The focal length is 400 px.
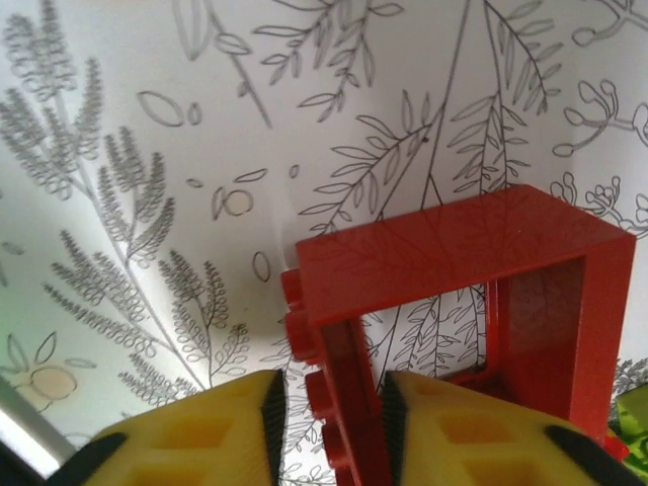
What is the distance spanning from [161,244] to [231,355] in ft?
0.115

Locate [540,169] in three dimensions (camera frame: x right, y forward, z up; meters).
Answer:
(0.051, 0.094, 0.018)

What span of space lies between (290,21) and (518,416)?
0.081 metres

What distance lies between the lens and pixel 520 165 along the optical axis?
9.2 cm

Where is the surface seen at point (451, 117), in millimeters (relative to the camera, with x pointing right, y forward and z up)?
(27, 85, 27)

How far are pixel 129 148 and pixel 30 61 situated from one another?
21 mm

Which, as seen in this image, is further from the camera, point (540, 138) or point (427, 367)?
point (427, 367)

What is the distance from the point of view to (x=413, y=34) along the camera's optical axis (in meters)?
0.077

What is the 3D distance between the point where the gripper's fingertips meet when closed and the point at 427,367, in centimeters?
3.5

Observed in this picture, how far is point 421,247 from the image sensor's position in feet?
0.252

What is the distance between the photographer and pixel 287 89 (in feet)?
0.256

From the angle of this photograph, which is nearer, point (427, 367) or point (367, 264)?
point (367, 264)

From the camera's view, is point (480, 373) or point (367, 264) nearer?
point (367, 264)

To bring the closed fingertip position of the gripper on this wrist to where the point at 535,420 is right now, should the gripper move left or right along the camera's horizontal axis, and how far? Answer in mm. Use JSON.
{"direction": "right", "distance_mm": 33}

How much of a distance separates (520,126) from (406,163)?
2.7cm

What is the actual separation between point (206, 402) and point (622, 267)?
0.258ft

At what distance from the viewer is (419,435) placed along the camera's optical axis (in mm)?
62

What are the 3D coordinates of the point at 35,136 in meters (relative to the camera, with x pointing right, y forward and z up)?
(-0.056, 0.075, 0.021)

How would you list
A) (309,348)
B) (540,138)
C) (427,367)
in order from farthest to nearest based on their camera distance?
(427,367) → (540,138) → (309,348)

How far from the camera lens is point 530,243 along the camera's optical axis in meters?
0.070

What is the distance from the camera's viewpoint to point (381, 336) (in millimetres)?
108

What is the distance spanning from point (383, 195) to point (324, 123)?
0.021 m

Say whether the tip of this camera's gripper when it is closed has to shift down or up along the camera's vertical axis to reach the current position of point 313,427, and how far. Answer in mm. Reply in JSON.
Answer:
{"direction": "down", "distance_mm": 21}

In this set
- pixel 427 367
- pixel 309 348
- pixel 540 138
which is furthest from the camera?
pixel 427 367

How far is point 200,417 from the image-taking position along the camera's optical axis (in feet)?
0.230

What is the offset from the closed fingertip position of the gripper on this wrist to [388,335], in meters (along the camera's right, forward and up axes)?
(0.015, 0.014, 0.009)

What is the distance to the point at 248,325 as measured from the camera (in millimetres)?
100
